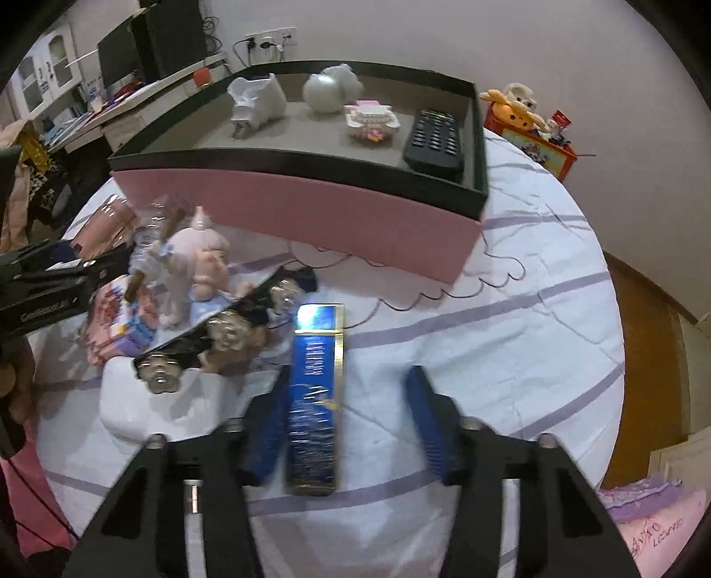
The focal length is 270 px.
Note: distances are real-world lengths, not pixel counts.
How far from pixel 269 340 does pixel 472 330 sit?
0.099m

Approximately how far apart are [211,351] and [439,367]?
9.9 cm

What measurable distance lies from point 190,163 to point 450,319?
17.0 cm

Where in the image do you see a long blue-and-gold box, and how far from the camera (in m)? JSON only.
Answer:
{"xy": [317, 395], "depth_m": 0.105}

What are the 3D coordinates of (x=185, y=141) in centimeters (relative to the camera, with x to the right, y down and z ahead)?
(-17.5, -17.4, 21.4)

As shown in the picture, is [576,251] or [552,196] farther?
[552,196]

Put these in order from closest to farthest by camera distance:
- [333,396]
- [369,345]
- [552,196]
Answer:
[333,396]
[369,345]
[552,196]

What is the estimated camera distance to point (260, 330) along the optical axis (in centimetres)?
11.1

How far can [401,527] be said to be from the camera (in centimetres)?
8.4

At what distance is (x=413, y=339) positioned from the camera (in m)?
0.126

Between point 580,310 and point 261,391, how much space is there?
0.632 ft

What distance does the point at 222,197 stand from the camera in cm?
14.2

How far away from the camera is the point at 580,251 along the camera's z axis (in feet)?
0.510

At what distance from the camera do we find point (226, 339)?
9.3 cm

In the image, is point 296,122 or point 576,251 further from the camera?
point 296,122

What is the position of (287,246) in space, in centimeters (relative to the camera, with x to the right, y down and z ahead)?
(-3.6, -3.4, 15.4)

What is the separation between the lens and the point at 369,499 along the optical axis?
0.091m

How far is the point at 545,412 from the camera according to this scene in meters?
0.104
